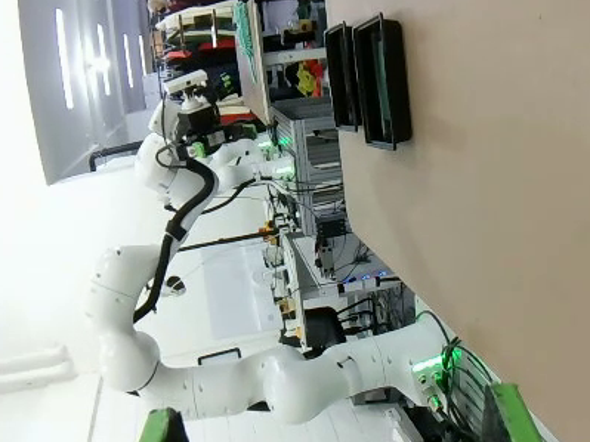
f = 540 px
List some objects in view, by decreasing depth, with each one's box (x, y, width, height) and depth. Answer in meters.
- black chair: [305, 307, 41, 51]; 3.459 m
- black plastic tray: [325, 24, 36, 108]; 0.888 m
- black plastic tray: [352, 15, 61, 134]; 0.731 m

